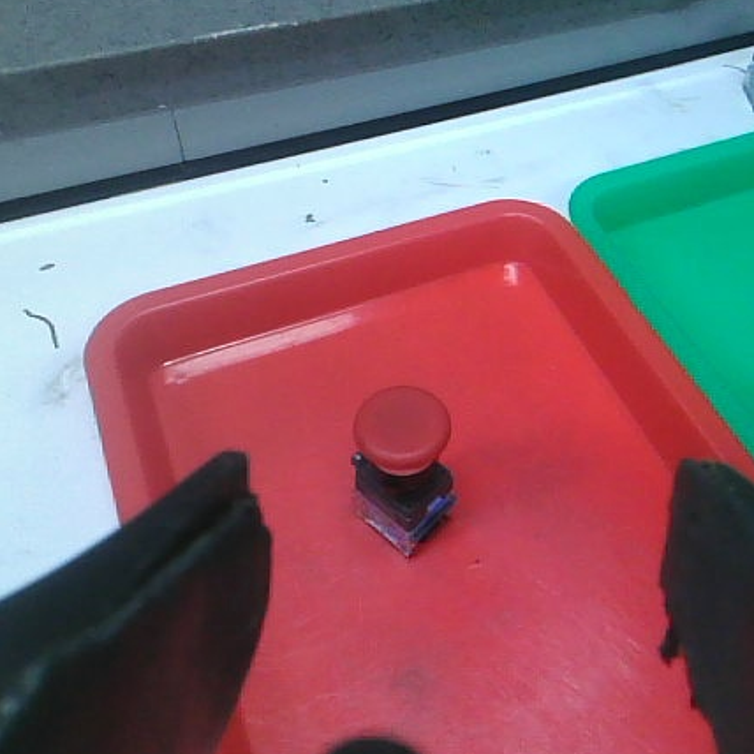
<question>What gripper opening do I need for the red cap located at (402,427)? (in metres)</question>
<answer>I'd put it at 0.036 m.</answer>
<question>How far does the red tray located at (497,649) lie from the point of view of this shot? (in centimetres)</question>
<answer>Approximately 35.7 cm.</answer>
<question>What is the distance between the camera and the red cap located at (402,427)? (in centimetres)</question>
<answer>Looks like 33.5 cm.</answer>
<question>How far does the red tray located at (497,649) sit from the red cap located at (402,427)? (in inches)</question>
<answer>roughly 4.1 in</answer>
